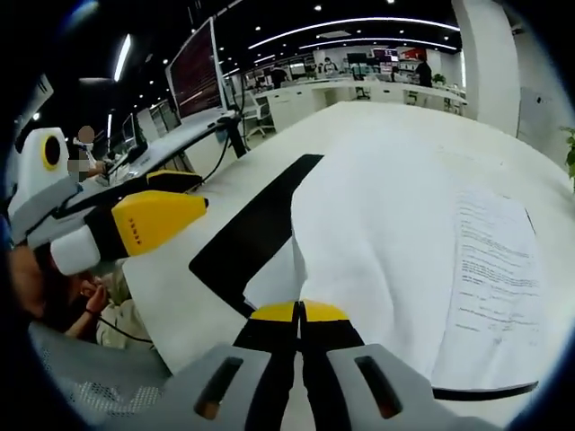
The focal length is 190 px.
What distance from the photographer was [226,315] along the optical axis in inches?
6.55

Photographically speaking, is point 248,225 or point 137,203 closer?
point 137,203

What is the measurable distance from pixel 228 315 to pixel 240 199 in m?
0.20

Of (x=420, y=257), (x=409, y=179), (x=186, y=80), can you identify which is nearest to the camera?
(x=420, y=257)

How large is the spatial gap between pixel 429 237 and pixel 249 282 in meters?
0.20

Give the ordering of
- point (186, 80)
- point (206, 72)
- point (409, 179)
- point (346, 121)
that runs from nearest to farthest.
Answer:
point (409, 179), point (206, 72), point (186, 80), point (346, 121)

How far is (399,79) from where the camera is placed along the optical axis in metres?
2.89

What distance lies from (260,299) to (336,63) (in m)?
6.40

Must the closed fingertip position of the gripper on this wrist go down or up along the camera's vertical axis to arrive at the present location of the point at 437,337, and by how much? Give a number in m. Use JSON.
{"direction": "down", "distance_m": 0.032}

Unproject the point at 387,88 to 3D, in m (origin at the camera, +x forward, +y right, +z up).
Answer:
(1.584, 1.058, 1.501)

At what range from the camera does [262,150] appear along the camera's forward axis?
1.579ft

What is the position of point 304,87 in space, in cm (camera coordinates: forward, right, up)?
(207.6, 12.4, 176.2)

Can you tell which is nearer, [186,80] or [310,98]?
[186,80]

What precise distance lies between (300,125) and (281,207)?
0.46 m

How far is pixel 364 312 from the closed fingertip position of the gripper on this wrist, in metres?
0.05

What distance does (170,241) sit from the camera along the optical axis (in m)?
0.28

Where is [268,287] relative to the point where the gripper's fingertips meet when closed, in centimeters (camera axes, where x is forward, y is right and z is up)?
(5.2, -3.0, -0.5)

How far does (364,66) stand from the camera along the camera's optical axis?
3764 mm

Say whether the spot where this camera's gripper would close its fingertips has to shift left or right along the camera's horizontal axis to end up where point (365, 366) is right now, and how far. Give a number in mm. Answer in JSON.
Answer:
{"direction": "right", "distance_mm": 22}

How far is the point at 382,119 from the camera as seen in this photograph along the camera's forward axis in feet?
1.73

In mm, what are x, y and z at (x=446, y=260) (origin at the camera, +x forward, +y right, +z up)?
(143, 152, -41)

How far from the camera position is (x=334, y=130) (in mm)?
497

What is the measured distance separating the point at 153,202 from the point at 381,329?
0.17 m

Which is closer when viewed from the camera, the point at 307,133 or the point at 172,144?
the point at 172,144

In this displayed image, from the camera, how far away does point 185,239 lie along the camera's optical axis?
271 millimetres

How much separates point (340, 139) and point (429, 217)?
0.32 metres

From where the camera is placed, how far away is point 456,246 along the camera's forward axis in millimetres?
149
